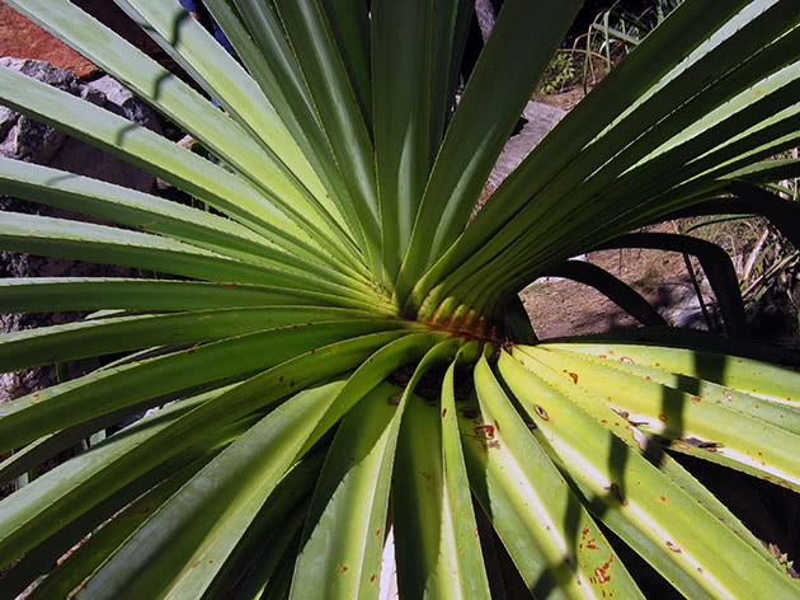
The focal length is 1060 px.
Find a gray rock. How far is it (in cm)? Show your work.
Pixel: (525, 140)
Opposite edges: (486, 190), (550, 106)
Size in pixels = sqrt((550 - 486)^2 + (190 - 106)^2) = 106 px
Physical size ≈ 35.0 cm
Distance = focal length * physical size / size in pixels = 1060 * 35.0 / 106 = 350.0 cm
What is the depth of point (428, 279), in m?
1.55
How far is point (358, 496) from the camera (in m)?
1.45
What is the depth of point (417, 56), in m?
1.47
